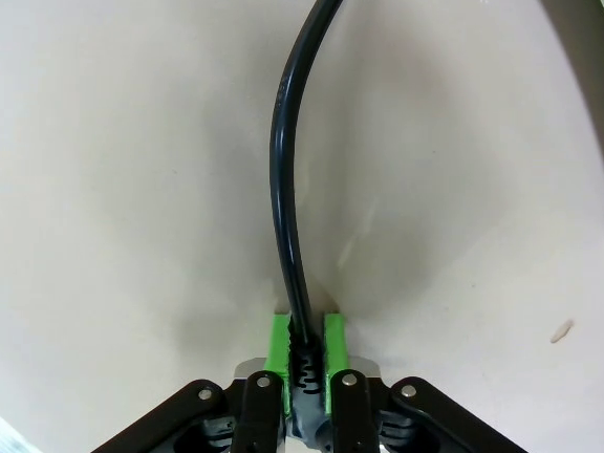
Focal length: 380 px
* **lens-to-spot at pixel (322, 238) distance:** 5.6 inches
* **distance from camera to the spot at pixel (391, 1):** 4.3 inches
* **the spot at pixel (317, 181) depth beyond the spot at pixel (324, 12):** 1.0 inches
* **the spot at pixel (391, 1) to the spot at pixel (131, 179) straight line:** 4.4 inches
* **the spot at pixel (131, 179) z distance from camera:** 5.2 inches
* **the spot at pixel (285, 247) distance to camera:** 5.1 inches
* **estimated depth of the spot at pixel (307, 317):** 5.2 inches
